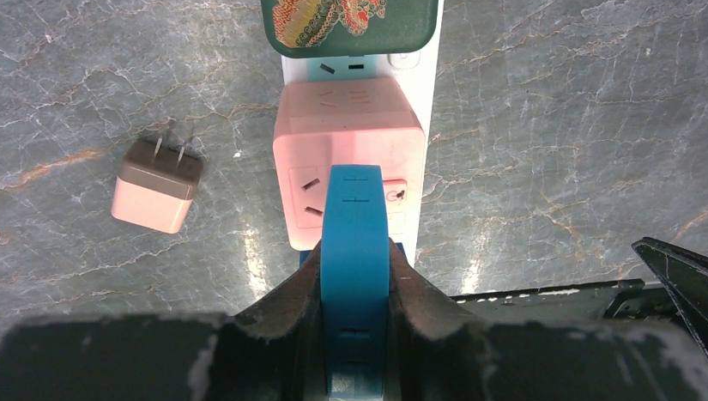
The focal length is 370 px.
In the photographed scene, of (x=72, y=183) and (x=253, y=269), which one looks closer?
(x=72, y=183)

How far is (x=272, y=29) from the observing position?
4.56 inches

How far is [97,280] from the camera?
11.13 inches

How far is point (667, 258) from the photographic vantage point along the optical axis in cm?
19.1

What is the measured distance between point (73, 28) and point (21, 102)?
0.054m

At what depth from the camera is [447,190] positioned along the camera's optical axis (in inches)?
10.84

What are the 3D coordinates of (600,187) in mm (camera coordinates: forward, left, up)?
(294, -199, 10)

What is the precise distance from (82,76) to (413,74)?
175mm

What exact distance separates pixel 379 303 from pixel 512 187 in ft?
0.729

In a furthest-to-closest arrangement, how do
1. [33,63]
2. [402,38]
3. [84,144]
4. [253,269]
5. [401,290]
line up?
[253,269] > [84,144] > [33,63] > [402,38] > [401,290]

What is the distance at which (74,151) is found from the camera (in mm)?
221

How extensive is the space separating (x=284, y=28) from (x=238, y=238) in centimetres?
19.2

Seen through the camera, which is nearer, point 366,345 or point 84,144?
point 366,345

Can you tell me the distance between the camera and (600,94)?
244 millimetres

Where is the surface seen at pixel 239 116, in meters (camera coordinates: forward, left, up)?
(0.222, 0.068, 0.050)

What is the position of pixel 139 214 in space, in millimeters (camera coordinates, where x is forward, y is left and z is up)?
(222, 128, -8)

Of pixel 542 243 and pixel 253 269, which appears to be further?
pixel 542 243

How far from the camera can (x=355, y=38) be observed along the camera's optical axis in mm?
119

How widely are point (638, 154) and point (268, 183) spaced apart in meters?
0.280

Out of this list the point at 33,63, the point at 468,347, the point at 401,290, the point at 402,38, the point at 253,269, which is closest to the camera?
the point at 468,347

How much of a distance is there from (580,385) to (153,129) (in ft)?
0.789

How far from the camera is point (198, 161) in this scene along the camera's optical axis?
0.767 feet

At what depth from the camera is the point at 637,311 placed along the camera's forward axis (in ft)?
1.299
